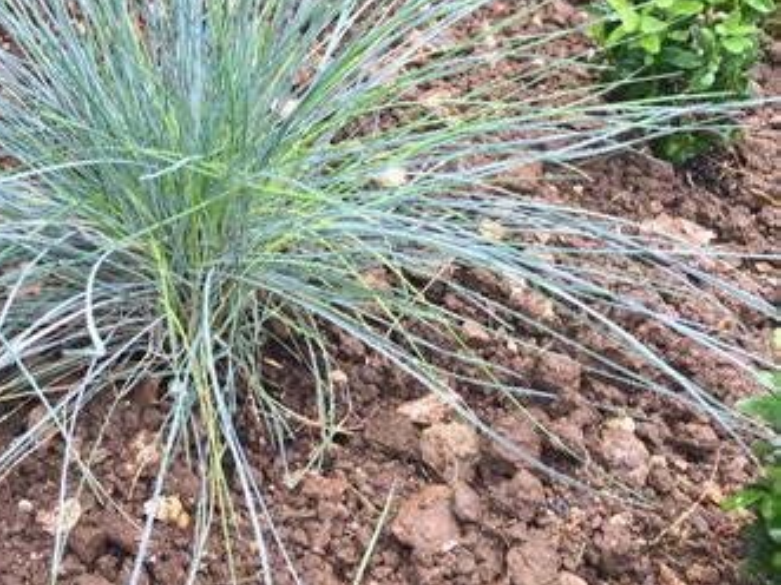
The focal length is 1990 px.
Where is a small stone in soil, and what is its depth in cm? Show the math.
Location: (425, 522)
Endpoints: (418, 555), (435, 484)
Size in pixels = sqrt((435 - 418)**2 + (555 - 484)**2) = 73 px
Real size ~ 3.6 cm
Distance = focal length * real size / size in pixels = 1990 * 3.6 / 73 = 98.1 cm
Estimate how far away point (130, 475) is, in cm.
99.7
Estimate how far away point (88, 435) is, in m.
1.02
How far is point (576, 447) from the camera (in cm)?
102.2
